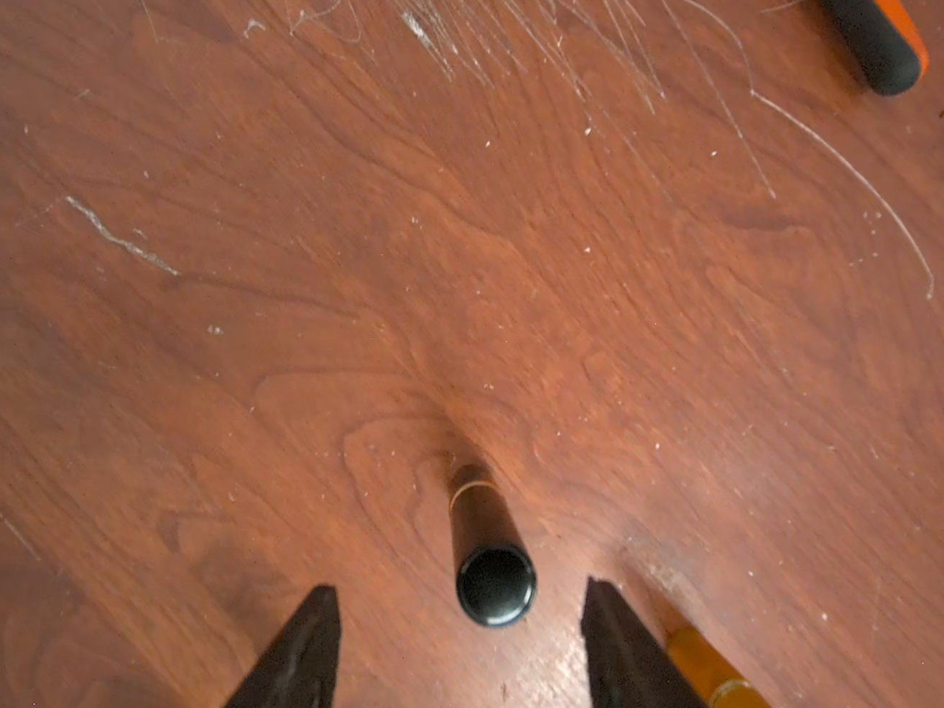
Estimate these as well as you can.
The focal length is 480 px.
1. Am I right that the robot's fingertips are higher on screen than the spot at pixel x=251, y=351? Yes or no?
No.
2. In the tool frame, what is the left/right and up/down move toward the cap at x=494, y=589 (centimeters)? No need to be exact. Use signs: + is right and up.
[1, -2]
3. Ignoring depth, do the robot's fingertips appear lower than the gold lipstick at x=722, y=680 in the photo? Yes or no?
No.
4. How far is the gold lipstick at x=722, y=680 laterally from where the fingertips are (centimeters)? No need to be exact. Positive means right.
9
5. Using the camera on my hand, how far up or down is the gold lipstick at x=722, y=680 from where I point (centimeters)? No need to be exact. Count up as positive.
-9
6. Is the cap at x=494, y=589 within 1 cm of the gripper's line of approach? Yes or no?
No.
